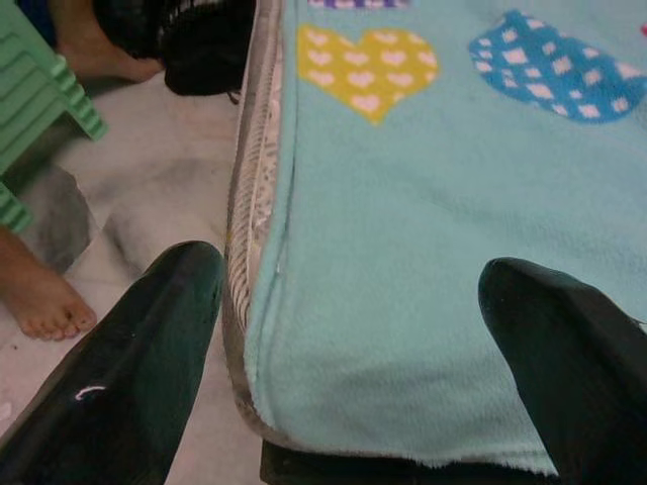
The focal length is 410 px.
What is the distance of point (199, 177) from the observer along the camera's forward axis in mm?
816

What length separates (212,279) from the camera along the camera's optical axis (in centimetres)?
9.5

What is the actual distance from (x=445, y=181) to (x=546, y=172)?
66 millimetres

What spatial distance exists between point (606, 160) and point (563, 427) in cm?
24.9

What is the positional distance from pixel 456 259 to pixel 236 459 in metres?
0.479

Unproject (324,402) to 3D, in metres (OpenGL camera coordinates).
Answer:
(-0.001, -0.075, -0.190)

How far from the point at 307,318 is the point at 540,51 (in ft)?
0.980

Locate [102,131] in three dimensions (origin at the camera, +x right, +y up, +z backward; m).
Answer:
(-0.485, 0.241, -0.873)

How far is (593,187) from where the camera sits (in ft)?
0.810

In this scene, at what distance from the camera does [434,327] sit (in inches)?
7.77

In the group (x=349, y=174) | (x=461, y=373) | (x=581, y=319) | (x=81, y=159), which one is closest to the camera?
(x=581, y=319)

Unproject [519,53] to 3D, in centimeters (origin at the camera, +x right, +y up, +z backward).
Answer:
(15.7, 15.6, -33.0)

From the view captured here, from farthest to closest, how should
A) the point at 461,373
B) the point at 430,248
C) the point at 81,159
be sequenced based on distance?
the point at 81,159, the point at 430,248, the point at 461,373

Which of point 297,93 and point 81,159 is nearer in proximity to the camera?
point 297,93

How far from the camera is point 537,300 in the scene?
0.261 feet

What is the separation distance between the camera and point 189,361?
0.266 feet

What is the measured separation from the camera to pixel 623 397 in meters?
0.058

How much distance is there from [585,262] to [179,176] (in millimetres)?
757

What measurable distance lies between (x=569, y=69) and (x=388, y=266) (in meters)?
0.238

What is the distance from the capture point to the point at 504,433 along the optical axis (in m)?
0.199

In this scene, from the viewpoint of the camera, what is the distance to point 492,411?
195 mm

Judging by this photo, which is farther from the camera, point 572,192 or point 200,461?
point 200,461

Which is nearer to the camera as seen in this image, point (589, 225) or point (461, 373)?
point (461, 373)
